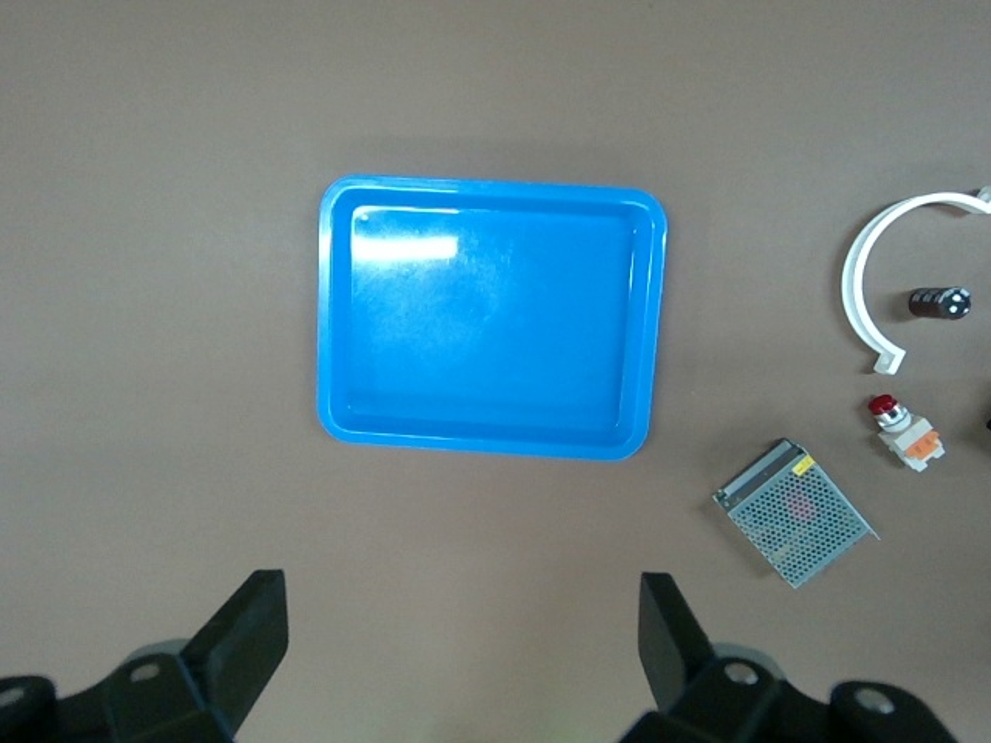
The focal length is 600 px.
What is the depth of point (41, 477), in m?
0.659
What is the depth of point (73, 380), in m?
0.641
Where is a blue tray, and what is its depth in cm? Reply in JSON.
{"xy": [490, 310], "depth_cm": 61.4}
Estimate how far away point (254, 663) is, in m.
0.132
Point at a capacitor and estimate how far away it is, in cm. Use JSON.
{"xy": [948, 302], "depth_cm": 55.0}
